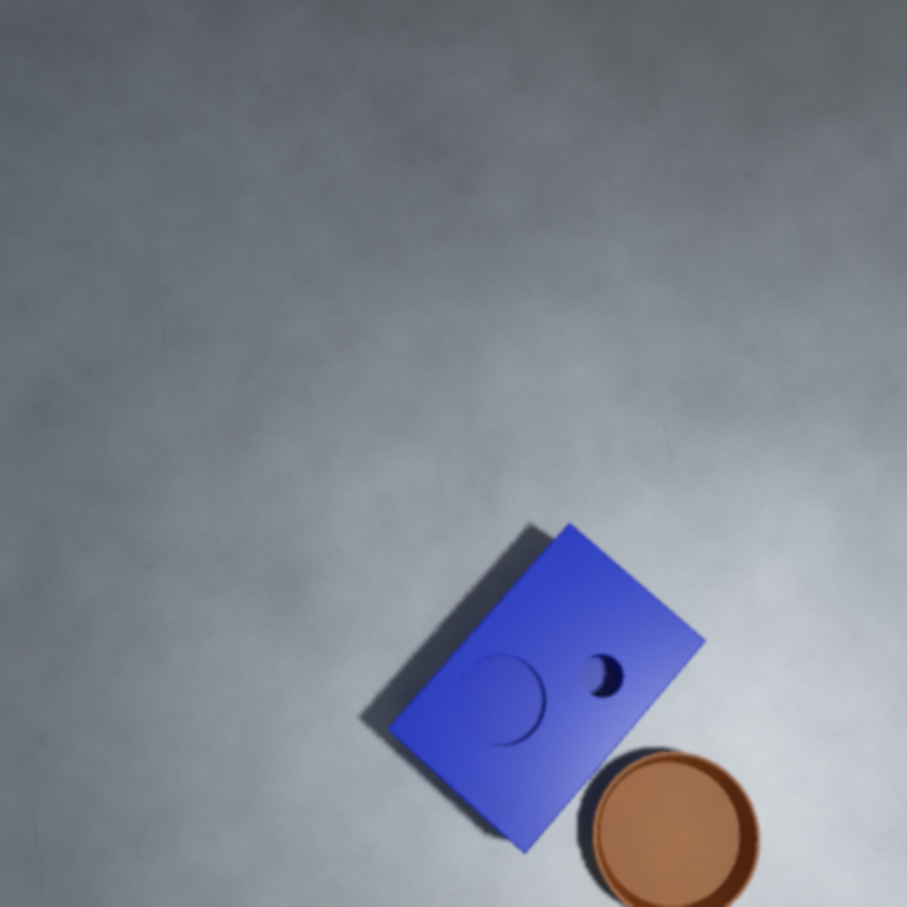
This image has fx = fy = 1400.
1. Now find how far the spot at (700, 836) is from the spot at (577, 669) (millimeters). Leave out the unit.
81
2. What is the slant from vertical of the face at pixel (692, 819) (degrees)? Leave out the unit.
90
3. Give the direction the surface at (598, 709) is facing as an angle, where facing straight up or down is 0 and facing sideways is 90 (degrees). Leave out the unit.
0
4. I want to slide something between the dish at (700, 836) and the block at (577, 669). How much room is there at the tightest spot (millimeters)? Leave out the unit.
8
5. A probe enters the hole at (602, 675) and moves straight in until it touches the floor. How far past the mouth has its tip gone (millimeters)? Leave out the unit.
20
